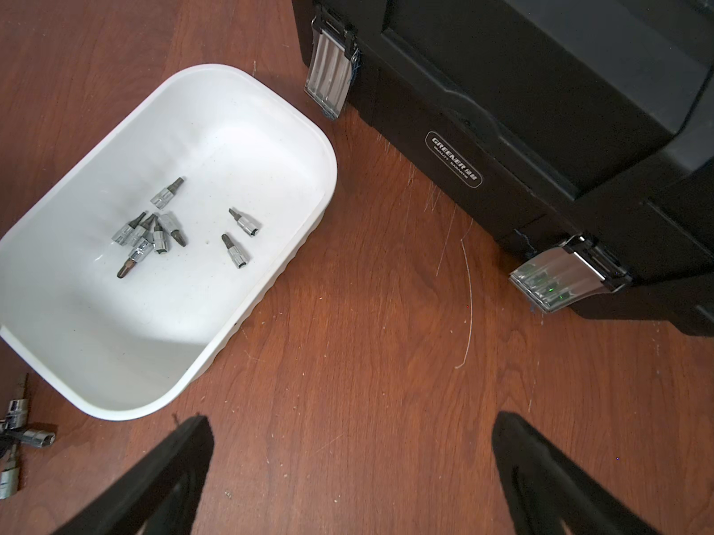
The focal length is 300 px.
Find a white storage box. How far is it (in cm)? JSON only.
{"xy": [218, 138], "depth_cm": 30.2}
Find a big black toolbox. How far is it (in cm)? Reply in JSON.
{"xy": [543, 138], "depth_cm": 18.1}
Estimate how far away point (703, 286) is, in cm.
16.8
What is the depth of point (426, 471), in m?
0.253
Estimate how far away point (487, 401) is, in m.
0.267
